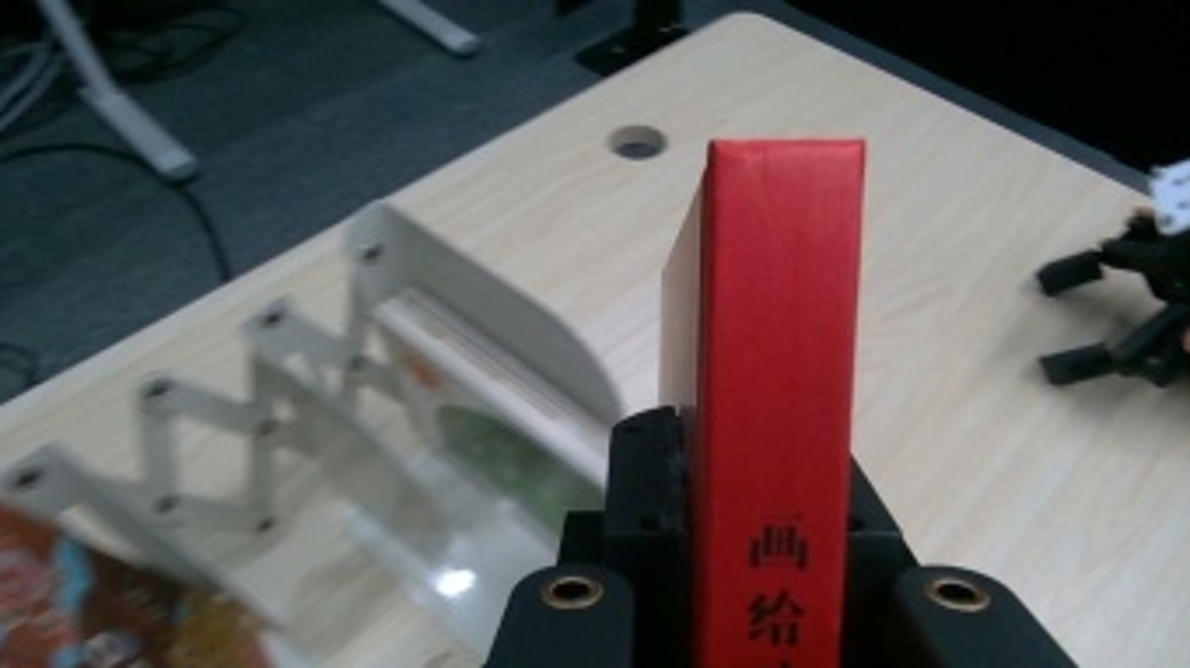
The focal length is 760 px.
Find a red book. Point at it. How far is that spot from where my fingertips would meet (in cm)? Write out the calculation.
Where the fingertips would meet: pixel (715, 470), depth: about 11.4 cm
Red book: pixel (782, 183), depth: about 6.1 cm
Ahead = object depth - fingertip depth = 6.1 - 11.4 = -5.3 cm
Right of the fingertips: about 0.1 cm
Down from the fingertips: about -2.7 cm
Total distance = sqrt(ahead^2 + right^2 + down^2) = sqrt((-5.3)^2 + 0.1^2 + (-2.7)^2) = 5.9 cm
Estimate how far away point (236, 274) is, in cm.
142.6
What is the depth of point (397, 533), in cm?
41.6
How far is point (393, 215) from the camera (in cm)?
31.9
